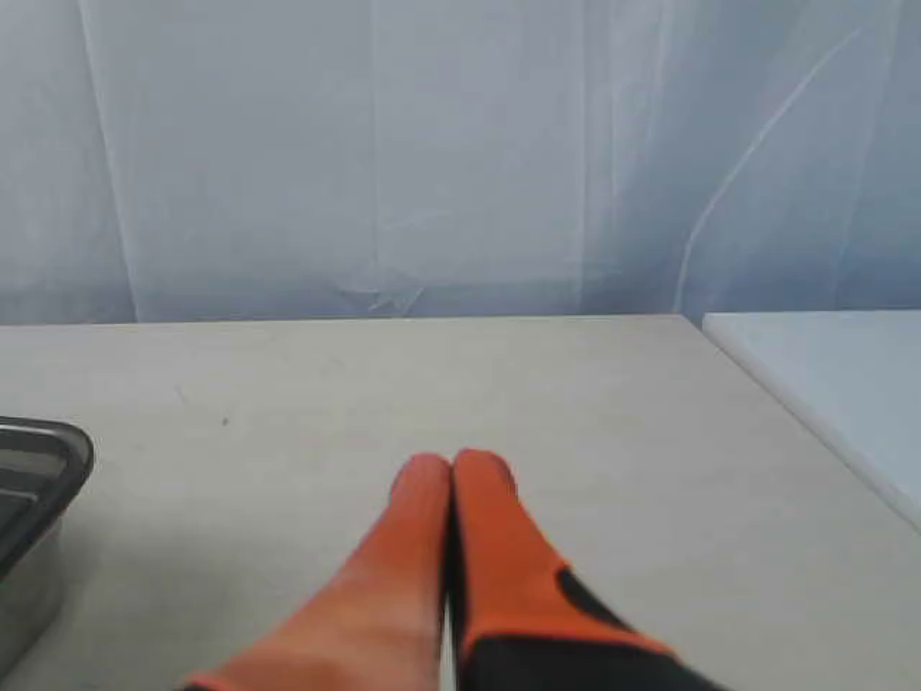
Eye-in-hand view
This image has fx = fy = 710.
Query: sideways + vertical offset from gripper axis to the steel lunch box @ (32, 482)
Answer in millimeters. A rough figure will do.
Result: left by 191 mm, down by 113 mm
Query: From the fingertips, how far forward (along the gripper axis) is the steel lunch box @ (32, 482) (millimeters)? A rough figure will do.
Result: ~179 mm
